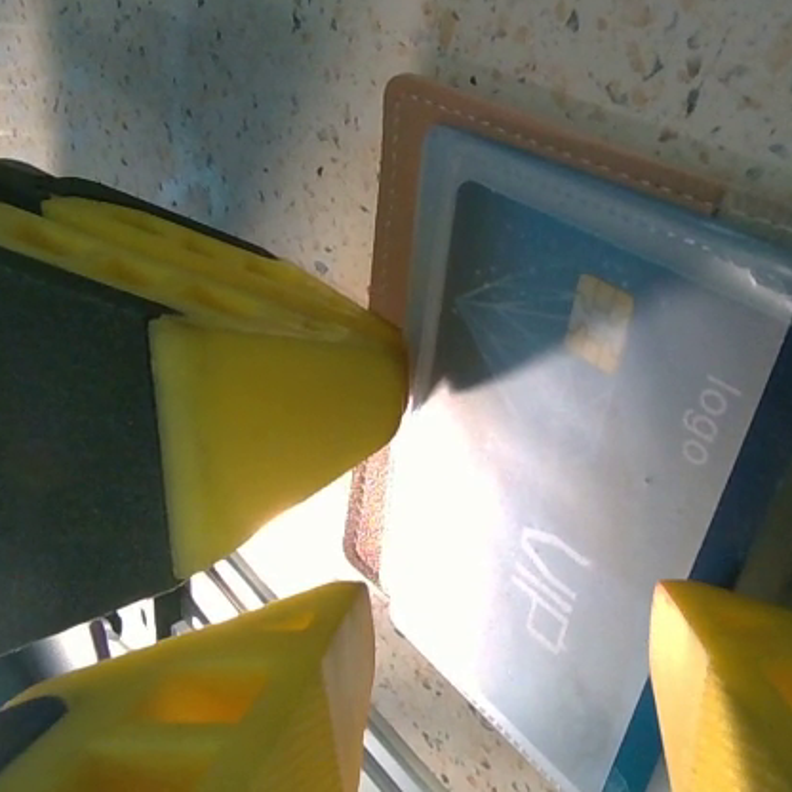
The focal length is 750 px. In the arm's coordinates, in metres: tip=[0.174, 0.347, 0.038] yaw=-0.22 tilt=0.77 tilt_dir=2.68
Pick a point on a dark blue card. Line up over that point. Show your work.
Dark blue card: at (631, 450)
Going straight down, the gripper lands at: (583, 569)
Offset right in the picture ~ 0.008 m
Offset up in the picture ~ 0.021 m
Picture right, in the arm's axes = (cos(yaw), sin(yaw)) = (cos(-0.22), sin(-0.22)) = (0.976, -0.218)
Picture up, in the arm's axes = (-sin(yaw), cos(yaw)) = (0.218, 0.976)
Move = offset right * picture right + offset up * picture up = 0.008 * (0.976, -0.218) + 0.021 * (0.218, 0.976) = (0.012, 0.019) m
Goal = tip + move = (0.174, 0.347) + (0.012, 0.019) = (0.186, 0.366) m
Length of the move = sqrt(0.012**2 + 0.019**2) = 0.022 m
Lined up before the move (within 0.02 m)? 0.022 >= 0.02, so no
